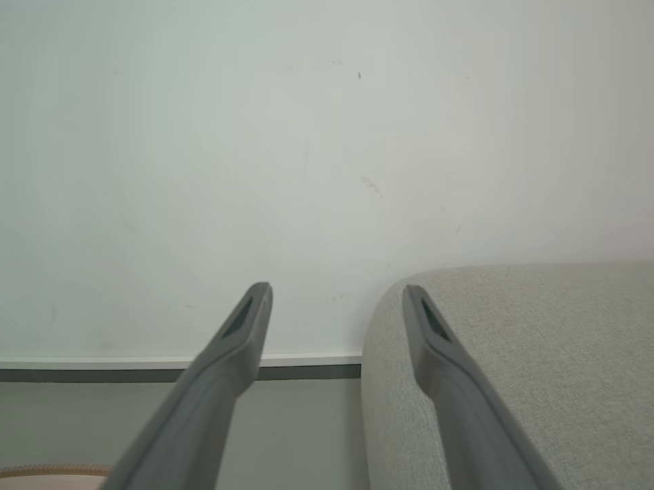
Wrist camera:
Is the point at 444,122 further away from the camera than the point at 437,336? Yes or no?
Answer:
yes
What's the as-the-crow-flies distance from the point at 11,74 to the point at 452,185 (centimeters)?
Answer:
70.9 cm
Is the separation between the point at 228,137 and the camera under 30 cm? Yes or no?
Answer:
no
